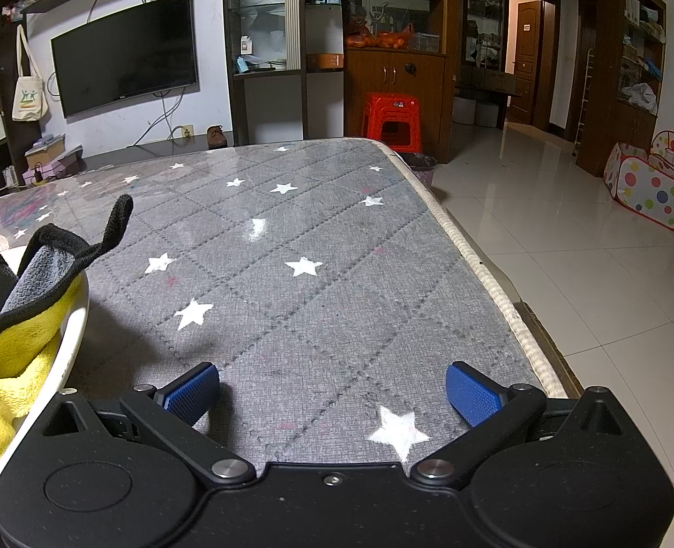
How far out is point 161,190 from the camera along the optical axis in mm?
347

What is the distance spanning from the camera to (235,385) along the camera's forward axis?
5.93 inches

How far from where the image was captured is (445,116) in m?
2.176

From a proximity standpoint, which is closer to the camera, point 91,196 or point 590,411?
point 590,411

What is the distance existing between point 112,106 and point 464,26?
393.7 cm

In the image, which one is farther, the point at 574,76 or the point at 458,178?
the point at 574,76

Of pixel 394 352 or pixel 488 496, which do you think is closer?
pixel 488 496

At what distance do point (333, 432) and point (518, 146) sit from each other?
12.220ft

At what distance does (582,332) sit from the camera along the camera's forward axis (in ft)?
3.486

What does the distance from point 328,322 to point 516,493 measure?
146mm

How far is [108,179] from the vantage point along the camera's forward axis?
403 millimetres

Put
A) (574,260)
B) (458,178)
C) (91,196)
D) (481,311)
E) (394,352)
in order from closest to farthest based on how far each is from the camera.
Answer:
(394,352) < (481,311) < (91,196) < (574,260) < (458,178)

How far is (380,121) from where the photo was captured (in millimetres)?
1842

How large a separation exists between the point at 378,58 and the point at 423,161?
0.799 m

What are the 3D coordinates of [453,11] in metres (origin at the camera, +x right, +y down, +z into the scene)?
(0.784, -1.761, 1.758)

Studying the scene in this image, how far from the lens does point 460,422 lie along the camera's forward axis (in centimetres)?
13.4

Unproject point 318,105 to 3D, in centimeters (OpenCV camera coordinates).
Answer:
(-11.2, -103.6, 198.4)

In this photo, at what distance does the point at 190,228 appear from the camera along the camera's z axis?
0.271m

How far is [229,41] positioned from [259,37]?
158 mm

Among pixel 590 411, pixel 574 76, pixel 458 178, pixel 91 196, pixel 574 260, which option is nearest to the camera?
pixel 590 411

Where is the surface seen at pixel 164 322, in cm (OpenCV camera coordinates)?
(-9.9, 2.7, 18.3)

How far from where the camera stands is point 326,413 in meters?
0.140

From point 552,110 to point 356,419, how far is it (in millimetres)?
5290
